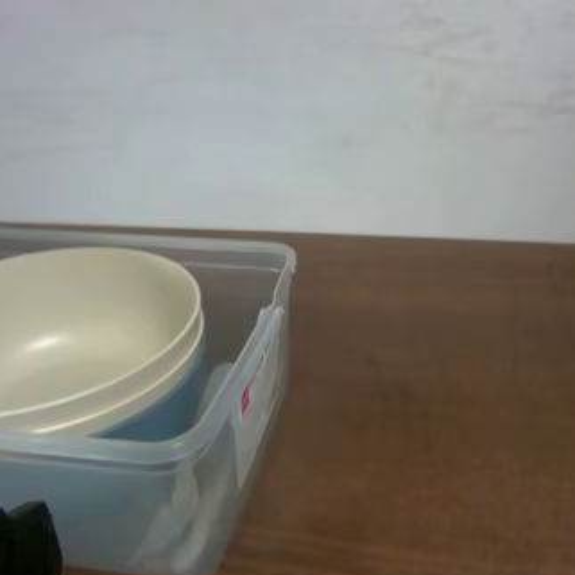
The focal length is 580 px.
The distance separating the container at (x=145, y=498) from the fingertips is 16.4 centimeters.
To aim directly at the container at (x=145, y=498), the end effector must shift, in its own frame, down.
